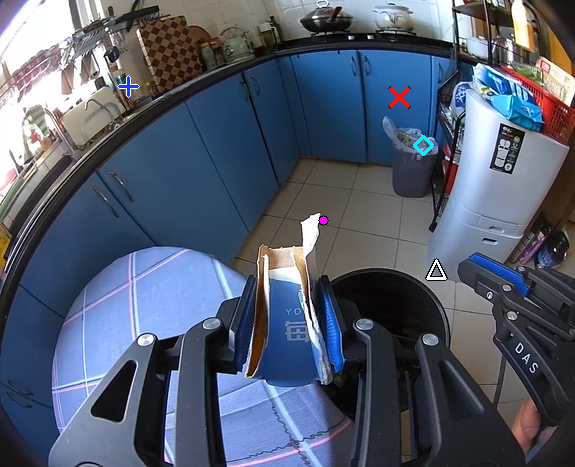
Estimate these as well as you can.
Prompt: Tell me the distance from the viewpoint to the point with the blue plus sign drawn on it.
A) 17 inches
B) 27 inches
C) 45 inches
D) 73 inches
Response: B

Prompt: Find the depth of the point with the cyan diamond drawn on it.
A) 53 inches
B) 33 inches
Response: B

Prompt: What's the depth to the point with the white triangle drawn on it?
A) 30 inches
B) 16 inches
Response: A

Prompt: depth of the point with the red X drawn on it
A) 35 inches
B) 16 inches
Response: A

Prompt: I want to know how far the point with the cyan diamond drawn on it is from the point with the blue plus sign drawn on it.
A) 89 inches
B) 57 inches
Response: B

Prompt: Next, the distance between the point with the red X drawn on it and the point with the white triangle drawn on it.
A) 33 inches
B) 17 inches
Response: A

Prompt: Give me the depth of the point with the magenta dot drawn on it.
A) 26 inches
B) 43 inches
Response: B

